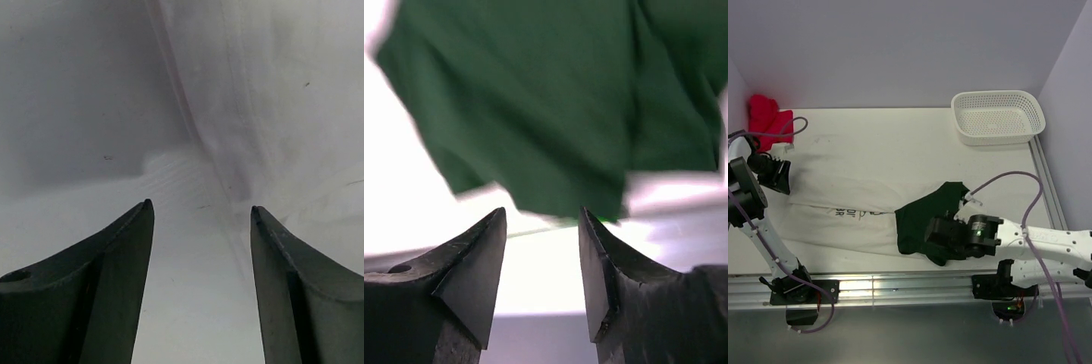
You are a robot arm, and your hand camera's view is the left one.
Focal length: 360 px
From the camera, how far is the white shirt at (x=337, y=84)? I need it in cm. ~15.5 centimeters
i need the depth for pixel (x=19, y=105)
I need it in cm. ~13.8 centimeters
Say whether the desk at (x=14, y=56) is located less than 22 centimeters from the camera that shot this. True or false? true
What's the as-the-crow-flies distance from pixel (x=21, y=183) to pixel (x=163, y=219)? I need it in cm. ~6.7 centimeters
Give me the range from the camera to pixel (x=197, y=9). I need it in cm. ~12.7 centimeters
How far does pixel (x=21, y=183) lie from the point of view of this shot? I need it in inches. ~6.2 inches
